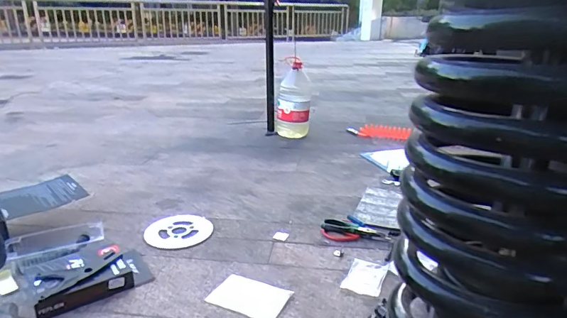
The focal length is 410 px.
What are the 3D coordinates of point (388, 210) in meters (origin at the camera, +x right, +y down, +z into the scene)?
(0.292, 0.143, 1.146)

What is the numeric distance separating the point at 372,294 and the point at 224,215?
46.7 centimetres

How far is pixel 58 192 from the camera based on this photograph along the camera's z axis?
1.038m

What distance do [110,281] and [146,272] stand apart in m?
0.087

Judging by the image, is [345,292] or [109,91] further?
[109,91]

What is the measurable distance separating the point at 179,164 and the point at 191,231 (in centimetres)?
49.4

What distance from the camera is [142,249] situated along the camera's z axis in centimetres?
96.4

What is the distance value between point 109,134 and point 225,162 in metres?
0.607

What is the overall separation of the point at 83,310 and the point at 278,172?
77.4 cm

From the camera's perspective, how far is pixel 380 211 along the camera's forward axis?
3.737 feet

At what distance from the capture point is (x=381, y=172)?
1441 millimetres

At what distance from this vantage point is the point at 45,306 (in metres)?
0.732

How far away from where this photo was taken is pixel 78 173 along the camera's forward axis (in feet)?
4.493

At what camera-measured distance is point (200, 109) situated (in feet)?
7.849

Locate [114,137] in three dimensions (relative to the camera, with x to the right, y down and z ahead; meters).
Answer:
(-0.713, -0.092, 1.740)

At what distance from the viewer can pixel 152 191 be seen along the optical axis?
1282mm

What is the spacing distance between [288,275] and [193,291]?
199 mm

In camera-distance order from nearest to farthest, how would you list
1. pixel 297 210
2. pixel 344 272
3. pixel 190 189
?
pixel 344 272 < pixel 297 210 < pixel 190 189

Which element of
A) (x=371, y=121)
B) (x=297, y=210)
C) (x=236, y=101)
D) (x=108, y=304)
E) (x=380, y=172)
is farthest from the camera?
(x=236, y=101)

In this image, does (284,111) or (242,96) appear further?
(242,96)

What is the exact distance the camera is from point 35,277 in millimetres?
792

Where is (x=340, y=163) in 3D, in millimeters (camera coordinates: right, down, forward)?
(208, 17, 1499)

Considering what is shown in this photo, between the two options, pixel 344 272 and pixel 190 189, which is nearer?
pixel 344 272
